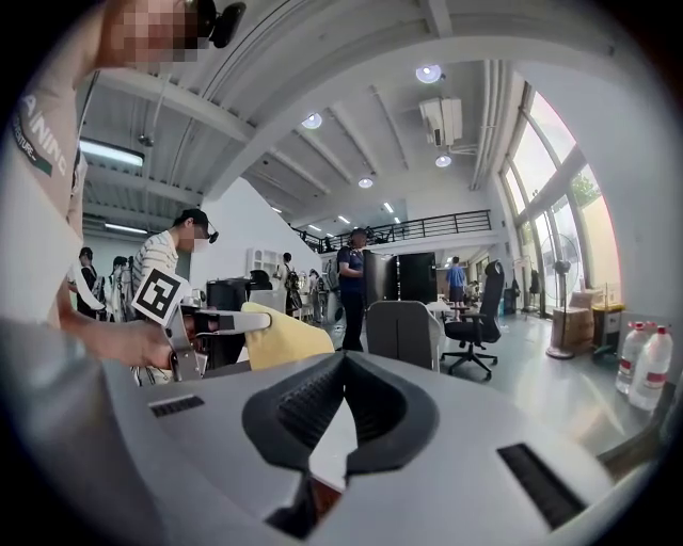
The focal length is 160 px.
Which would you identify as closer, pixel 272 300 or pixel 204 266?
pixel 272 300

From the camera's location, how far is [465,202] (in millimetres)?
5006

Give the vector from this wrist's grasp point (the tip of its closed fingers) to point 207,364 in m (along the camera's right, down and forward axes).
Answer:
(-0.182, 0.069, 0.054)

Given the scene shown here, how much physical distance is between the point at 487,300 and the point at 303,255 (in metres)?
4.827

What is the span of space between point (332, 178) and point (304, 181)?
127.2 centimetres

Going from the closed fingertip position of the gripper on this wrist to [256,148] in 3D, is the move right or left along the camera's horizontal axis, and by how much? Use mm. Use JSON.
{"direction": "left", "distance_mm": 979}

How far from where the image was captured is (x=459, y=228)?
514.1 centimetres

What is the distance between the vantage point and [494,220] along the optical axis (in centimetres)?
422.4

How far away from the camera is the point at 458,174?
5.003 meters

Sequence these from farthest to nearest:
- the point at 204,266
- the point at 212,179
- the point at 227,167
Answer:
the point at 204,266
the point at 212,179
the point at 227,167

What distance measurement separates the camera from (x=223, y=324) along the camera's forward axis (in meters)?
0.185

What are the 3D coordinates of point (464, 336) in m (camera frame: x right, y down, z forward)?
(1.153, 0.617, 1.337)

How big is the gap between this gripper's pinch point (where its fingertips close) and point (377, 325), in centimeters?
83.4

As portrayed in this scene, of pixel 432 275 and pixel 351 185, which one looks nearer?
pixel 432 275

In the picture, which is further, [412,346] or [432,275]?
[432,275]

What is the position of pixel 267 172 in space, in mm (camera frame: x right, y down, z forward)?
(-3376, -4280, 5731)

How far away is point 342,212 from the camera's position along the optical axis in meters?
7.334

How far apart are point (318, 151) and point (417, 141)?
354.5 centimetres

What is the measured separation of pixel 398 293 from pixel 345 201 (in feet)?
22.452

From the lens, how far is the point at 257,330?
21.3 cm

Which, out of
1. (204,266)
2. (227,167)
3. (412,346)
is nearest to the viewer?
(412,346)

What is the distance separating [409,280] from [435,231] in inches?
206.80

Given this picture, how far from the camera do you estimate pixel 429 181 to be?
5560mm

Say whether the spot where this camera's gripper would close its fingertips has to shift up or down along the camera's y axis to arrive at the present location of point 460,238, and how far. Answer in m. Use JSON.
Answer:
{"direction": "up", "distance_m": 1.300}

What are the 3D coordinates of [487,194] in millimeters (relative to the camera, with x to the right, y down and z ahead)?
(5057, -2890, 4439)

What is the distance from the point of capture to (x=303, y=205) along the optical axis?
8282 millimetres

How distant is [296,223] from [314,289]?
5.557 m
